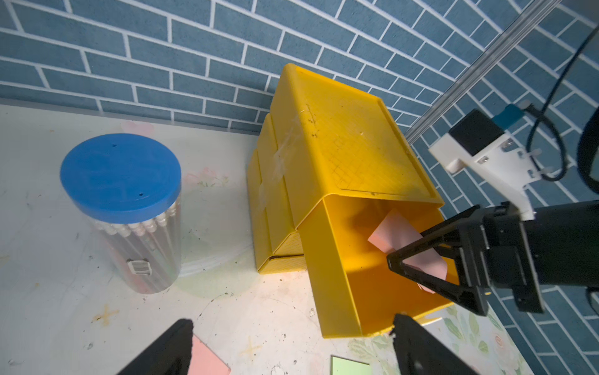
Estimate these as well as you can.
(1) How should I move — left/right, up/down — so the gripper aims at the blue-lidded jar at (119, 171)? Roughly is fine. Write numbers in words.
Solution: Left by twelve centimetres / up by four centimetres.
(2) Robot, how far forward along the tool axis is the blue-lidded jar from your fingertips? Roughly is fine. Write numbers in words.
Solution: Eight centimetres.
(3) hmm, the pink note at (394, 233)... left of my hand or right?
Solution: Right.
